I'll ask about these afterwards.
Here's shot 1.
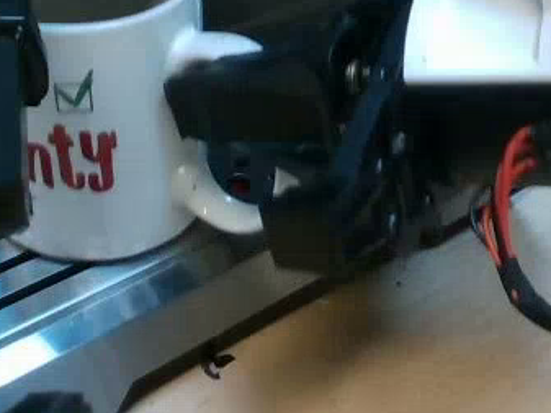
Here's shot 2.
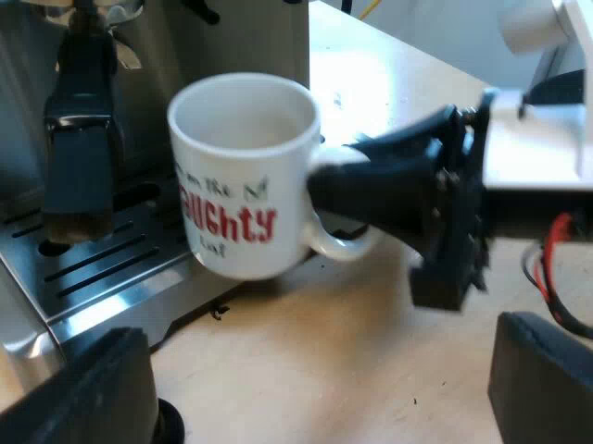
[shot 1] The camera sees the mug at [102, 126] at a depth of thirty-two centimetres.
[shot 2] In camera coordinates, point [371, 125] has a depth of sixty-one centimetres.
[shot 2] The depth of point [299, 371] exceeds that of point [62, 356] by six centimetres.
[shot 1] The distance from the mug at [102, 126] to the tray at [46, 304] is seven centimetres.
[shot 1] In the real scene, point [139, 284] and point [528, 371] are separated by sixteen centimetres, point to point.
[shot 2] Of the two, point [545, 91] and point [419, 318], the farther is point [545, 91].
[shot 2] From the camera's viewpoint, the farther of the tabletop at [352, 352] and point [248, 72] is point [248, 72].
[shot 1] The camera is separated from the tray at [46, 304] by thirty-four centimetres.
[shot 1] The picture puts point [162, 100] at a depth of thirty-two centimetres.
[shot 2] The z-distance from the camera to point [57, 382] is nine centimetres.
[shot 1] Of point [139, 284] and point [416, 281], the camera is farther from point [416, 281].
